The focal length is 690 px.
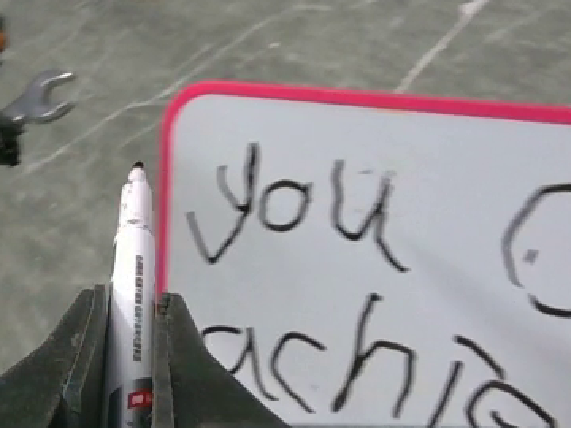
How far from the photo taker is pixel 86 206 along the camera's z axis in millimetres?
514

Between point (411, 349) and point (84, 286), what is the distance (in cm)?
27.8

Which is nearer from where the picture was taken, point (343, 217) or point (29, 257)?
point (343, 217)

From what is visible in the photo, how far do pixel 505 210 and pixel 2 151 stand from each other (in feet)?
0.671

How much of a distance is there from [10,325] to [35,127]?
17.1 cm

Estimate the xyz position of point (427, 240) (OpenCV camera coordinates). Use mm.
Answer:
(53, 10, 282)

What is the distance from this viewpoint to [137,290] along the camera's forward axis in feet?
0.454

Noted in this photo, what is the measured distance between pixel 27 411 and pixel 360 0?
18.89 inches

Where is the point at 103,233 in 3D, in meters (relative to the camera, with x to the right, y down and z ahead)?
(-0.136, 0.015, 0.500)

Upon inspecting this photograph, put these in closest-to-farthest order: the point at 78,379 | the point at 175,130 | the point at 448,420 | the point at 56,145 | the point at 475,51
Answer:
the point at 78,379, the point at 448,420, the point at 175,130, the point at 475,51, the point at 56,145

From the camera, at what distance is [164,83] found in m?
0.537

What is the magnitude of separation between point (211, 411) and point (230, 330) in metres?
0.245

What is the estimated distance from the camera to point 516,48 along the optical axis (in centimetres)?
46.9

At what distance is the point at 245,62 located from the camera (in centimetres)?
52.3

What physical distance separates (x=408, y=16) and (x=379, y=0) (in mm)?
26

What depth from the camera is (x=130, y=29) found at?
1.865ft

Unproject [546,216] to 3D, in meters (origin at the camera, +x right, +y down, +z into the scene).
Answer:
(0.090, 0.001, 0.264)

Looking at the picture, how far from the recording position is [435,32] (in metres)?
0.489

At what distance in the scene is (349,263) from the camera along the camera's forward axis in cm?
29.5

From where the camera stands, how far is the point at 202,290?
32.6 centimetres

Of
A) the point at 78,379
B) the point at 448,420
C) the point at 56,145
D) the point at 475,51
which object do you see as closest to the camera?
the point at 78,379

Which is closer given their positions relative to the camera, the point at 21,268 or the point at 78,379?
the point at 78,379

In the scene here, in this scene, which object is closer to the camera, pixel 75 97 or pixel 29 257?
pixel 29 257
